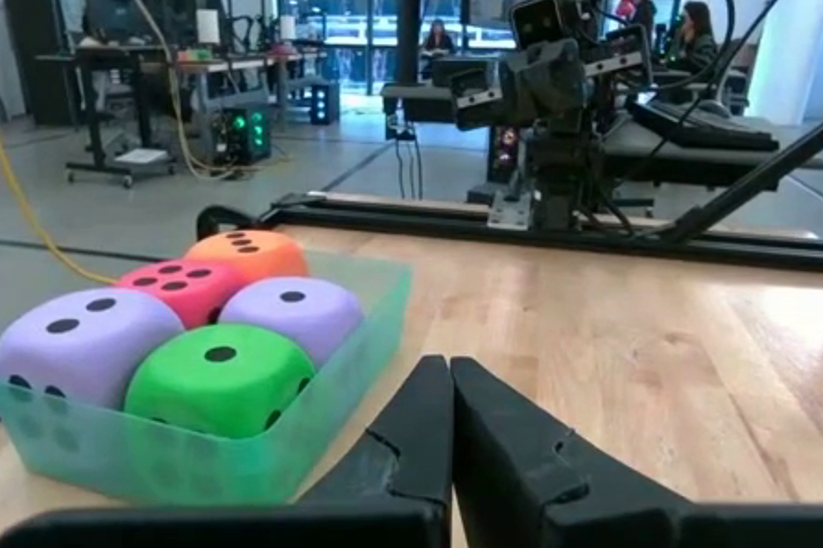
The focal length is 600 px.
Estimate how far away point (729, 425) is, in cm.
40.5
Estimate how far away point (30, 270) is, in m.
2.794
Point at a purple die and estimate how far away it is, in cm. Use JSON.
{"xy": [303, 307], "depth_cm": 37.4}
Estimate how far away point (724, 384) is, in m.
0.456
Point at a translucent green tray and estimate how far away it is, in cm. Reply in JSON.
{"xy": [148, 462], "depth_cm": 30.0}
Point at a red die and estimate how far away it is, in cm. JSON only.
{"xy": [192, 285], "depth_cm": 39.3}
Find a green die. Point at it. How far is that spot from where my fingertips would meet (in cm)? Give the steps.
Where the fingertips would meet: at (448, 378), depth ≈ 11.0 cm
Green die: at (216, 384), depth ≈ 29.5 cm
Ahead = object depth - fingertip depth = 29.5 - 11.0 = 18.5 cm
Right of the fingertips ≈ -9.7 cm
Down from the fingertips ≈ 3.6 cm
Distance = sqrt(ahead^2 + right^2 + down^2) = sqrt(18.5^2 + (-9.7)^2 + 3.6^2) = 21.2 cm
